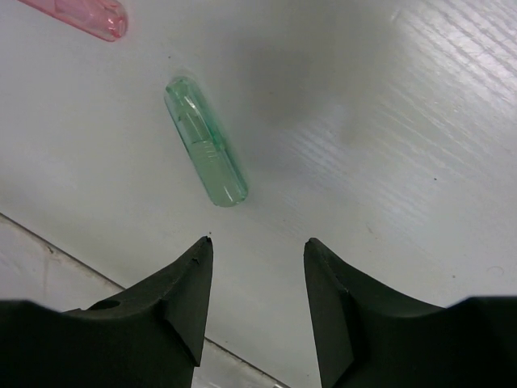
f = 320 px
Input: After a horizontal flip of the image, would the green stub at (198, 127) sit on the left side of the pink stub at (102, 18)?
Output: yes
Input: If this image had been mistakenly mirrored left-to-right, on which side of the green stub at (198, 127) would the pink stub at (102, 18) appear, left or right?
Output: right
